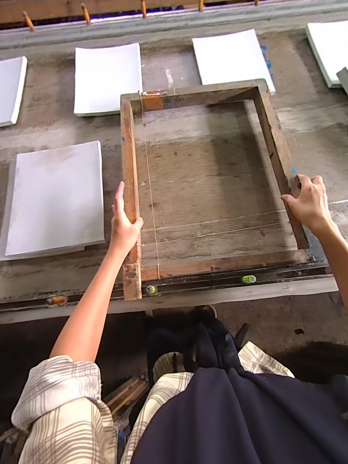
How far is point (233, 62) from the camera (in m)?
0.60
